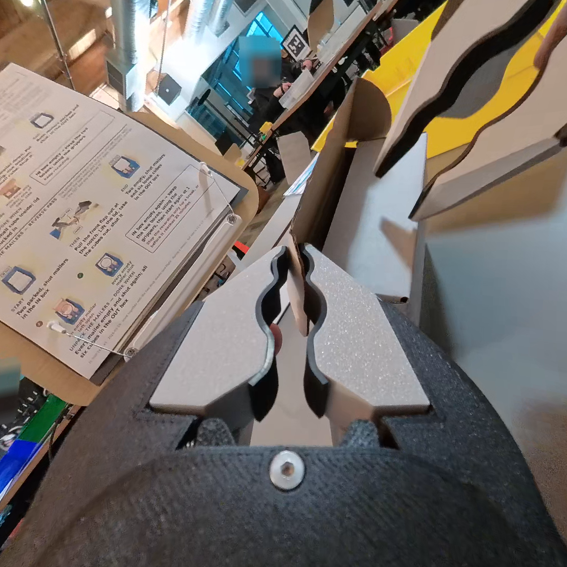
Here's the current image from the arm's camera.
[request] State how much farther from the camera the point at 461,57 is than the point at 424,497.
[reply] 7.4 cm
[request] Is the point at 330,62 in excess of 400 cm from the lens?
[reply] no
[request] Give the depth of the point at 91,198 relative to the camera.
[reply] 36.0 cm
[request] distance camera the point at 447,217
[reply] 28.2 cm
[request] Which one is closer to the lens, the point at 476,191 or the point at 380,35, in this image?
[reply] the point at 476,191
